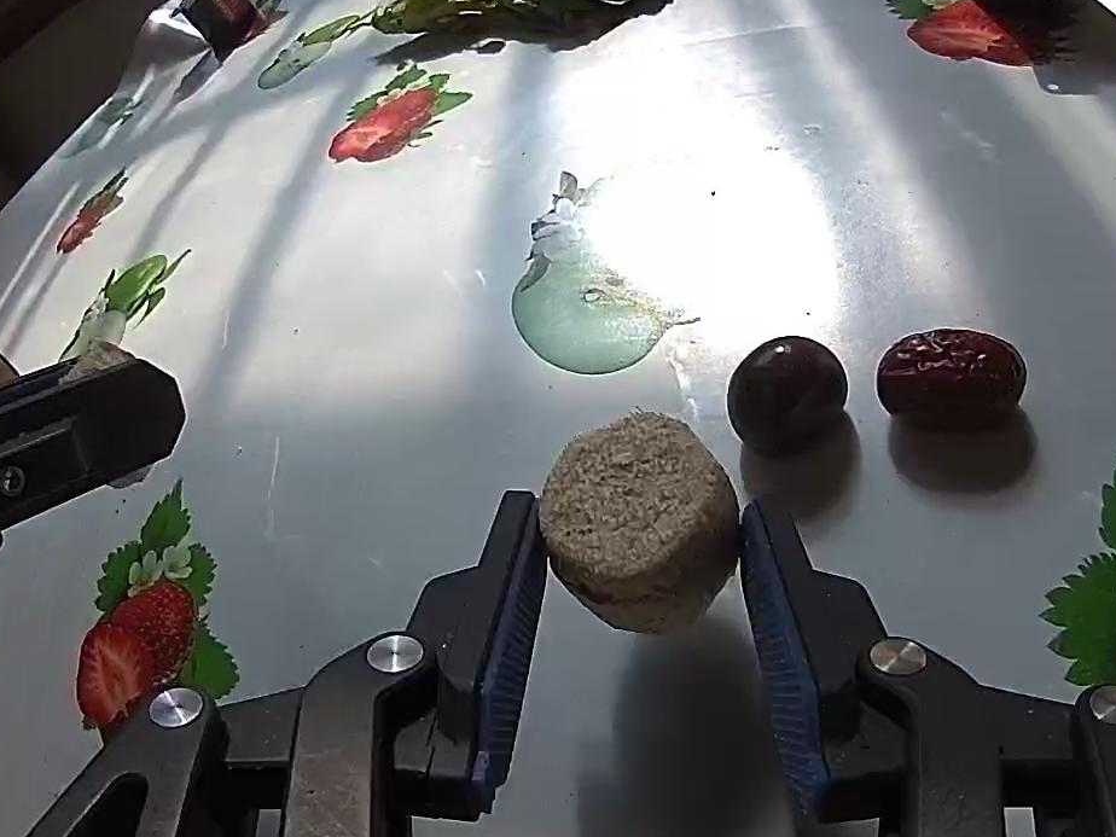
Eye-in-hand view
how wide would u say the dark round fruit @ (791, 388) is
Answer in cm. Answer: about 2.7 centimeters
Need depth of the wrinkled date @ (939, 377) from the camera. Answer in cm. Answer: about 14.2 centimeters
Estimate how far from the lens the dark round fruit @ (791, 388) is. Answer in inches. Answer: about 5.9 inches
